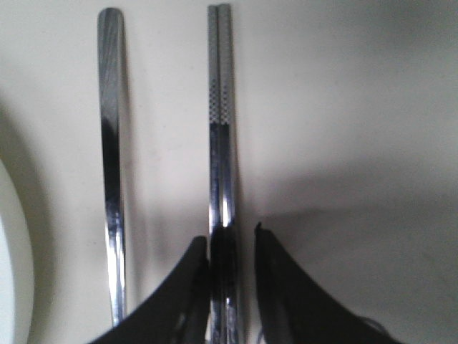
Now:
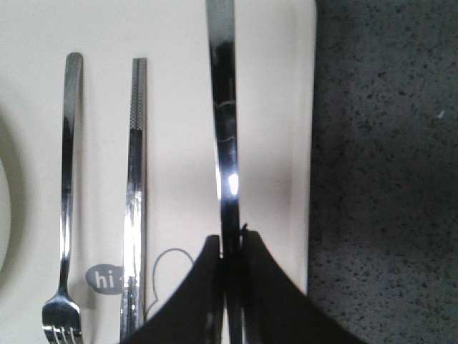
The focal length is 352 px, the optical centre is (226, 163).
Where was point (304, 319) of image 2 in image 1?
on the gripper
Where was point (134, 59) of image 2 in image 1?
[211, 7]
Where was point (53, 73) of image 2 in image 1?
[79, 44]
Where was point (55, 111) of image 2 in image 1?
[87, 104]
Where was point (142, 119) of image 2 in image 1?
[228, 106]
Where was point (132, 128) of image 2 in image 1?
[212, 122]
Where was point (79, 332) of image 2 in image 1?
out of view
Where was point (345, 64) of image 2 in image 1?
out of view
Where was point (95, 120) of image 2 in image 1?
[150, 114]
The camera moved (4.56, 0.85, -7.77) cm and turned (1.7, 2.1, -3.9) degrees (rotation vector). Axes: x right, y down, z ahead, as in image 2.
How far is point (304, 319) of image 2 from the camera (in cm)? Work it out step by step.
In image 1: it moves with the camera, so can't triangulate
Estimated depth ≈ 6.8 cm
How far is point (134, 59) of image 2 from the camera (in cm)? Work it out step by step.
In image 1: (211, 7)
Lens distortion: small
With the camera's turn undone = (211, 7) rotated by (-1.7, -2.1, 3.9) degrees = (209, 18)
Shift in x = 209 − 134 = 75 px
Pixels from centre = 209 − 226 = -17 px
Depth = (focal length × move right − pixels from centre × move ahead) ÷ shift = (352 × 4.56 − (-17) × (-7.77)) ÷ 75 = (1605.12 − 132.09) ÷ 75 = 1473.03 ÷ 75 = 19.6 cm
